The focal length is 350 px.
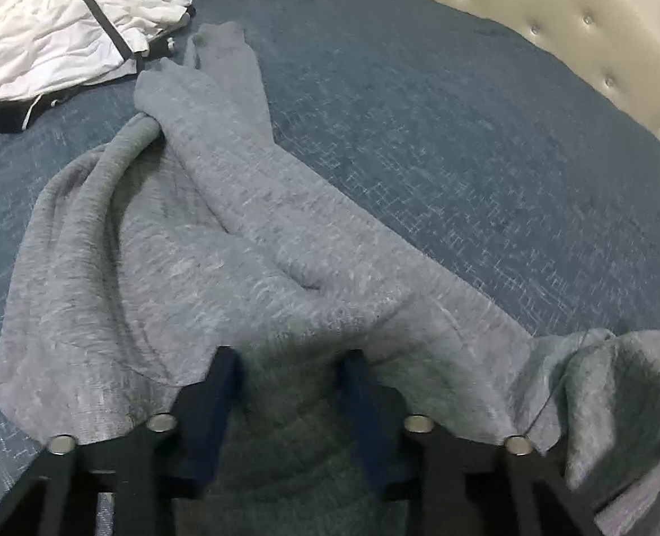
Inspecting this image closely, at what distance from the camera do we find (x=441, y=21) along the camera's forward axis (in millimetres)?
545

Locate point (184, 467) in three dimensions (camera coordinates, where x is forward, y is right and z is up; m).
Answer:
(0.065, -0.032, -0.046)

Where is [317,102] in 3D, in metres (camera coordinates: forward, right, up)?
(0.345, -0.010, 0.177)

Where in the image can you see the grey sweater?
(197, 241)

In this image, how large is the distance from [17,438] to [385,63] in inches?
21.52

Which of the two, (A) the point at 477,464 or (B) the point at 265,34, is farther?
(B) the point at 265,34

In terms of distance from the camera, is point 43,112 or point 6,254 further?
point 43,112

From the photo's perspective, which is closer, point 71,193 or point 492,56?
point 71,193

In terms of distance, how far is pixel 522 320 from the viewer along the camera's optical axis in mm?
249

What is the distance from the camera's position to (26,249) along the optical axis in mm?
177

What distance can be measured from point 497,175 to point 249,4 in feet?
1.731

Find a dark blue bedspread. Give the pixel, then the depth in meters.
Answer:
(457, 151), 0.335 meters

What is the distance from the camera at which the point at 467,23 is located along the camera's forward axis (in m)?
0.568

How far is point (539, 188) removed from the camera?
12.56 inches

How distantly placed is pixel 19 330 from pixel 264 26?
0.519 meters

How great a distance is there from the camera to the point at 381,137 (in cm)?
33.0

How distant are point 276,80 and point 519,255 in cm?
32.0

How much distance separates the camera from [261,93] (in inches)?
13.29

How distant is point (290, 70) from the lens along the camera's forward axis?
0.376 meters
